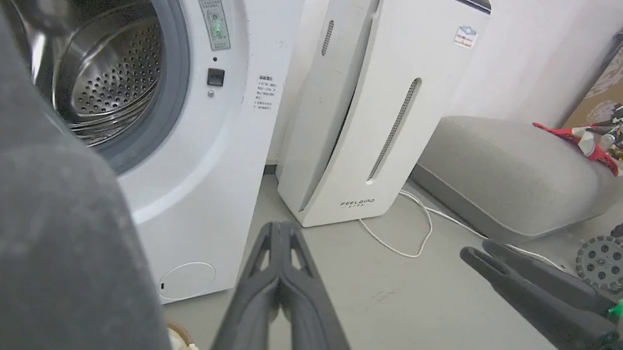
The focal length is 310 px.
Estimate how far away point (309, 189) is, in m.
0.91
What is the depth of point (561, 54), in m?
1.36
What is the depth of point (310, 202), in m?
0.91
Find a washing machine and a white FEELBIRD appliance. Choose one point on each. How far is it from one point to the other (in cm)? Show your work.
Washing machine: pixel (99, 58), depth ≈ 62.3 cm
White FEELBIRD appliance: pixel (396, 44), depth ≈ 65.1 cm
Difference in the image plane ≈ 63.1 cm
Depth difference = 65.1 − 62.3 = 2.8 cm
Total distance = √(difference in the image plane² + depth difference²) = √(63.1² + 2.8²) = 63.2 cm
